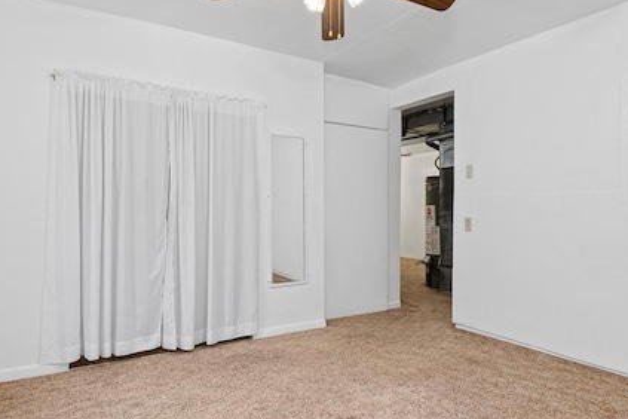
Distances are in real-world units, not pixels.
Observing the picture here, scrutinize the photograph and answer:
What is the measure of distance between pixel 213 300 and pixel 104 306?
2.59ft

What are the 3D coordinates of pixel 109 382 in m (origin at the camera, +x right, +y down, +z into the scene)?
(-1.35, 1.16, 2.98)

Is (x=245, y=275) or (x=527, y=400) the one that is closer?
(x=527, y=400)

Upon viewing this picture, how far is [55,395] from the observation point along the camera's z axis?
2.79 meters

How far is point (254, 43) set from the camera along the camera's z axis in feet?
12.8

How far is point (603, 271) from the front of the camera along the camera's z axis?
9.46ft

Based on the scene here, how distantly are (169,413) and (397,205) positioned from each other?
3343mm

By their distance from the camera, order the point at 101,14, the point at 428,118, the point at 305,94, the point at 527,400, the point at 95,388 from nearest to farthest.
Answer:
the point at 527,400, the point at 95,388, the point at 101,14, the point at 305,94, the point at 428,118

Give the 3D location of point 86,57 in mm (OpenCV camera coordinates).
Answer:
(-1659, -1125, 3374)

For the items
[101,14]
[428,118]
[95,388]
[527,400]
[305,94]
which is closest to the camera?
[527,400]

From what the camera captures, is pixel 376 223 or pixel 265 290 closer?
pixel 265 290

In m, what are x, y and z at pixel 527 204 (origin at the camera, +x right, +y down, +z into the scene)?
(1.85, -0.04, 3.45)

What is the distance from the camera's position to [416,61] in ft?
13.4

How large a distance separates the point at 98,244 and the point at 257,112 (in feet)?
5.57

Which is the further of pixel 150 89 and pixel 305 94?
pixel 305 94

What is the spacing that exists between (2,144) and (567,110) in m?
4.10

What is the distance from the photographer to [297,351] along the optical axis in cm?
351

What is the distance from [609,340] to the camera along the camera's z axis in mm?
2830

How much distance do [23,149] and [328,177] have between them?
2.59 metres

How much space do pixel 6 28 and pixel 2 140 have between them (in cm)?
76

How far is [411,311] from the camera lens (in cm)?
484

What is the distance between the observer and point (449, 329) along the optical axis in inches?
160

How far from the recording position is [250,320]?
385 centimetres
